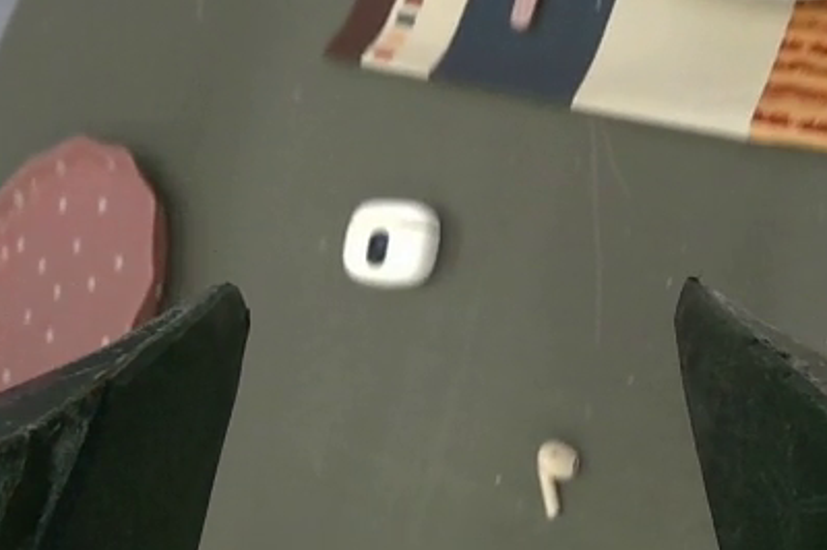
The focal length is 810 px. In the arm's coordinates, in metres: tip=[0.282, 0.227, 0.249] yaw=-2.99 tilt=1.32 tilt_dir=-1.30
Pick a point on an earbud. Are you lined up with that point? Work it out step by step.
Earbud: at (557, 460)
Spot straight below the gripper: (704, 445)
Offset right in the picture ≈ -0.063 m
Offset up in the picture ≈ -0.004 m
Picture right, in the arm's axes = (cos(yaw), sin(yaw)) = (cos(-2.99), sin(-2.99)) = (-0.989, -0.151)
Picture up, in the arm's axes = (-sin(yaw), cos(yaw)) = (0.151, -0.989)
Move = offset right * picture right + offset up * picture up = -0.063 * (-0.989, -0.151) + (-0.004) * (0.151, -0.989) = (0.062, 0.013) m
Target = tip + move = (0.282, 0.227) + (0.062, 0.013) = (0.344, 0.240) m
Distance to move = sqrt(0.062^2 + 0.013^2) = 0.063 m
Lined up (within 0.02 m)? 0.063 >= 0.02, so no
